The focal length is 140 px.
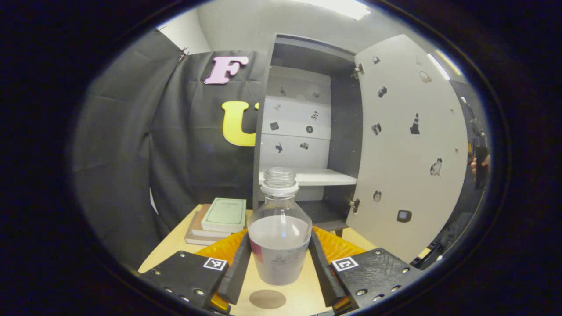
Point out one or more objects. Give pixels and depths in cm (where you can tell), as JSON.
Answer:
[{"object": "bottle", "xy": [279, 237], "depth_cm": 9.9}, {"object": "cabinet", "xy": [307, 132], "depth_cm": 69.7}, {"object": "coaster", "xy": [268, 298]}]

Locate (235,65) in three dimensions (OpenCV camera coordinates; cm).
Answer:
(-35.0, -82.7, 80.0)

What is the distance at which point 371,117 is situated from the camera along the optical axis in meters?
0.390

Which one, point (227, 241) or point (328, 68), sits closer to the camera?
point (227, 241)

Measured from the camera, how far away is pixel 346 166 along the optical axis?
21.70 inches

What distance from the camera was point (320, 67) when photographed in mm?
574

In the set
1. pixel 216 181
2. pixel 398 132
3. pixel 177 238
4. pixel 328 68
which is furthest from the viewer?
pixel 216 181

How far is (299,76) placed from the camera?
2.178ft

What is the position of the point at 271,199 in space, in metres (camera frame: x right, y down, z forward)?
(-0.007, 0.038, 0.115)

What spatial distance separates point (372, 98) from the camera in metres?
0.369

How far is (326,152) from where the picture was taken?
723mm

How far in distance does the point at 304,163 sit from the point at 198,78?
1.018 meters

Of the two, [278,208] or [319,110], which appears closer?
[278,208]

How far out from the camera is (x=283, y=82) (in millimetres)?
657

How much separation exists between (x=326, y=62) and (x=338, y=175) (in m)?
0.612

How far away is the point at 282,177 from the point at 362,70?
594mm

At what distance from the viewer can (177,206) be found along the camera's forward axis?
725 millimetres

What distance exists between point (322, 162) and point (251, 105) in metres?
0.592
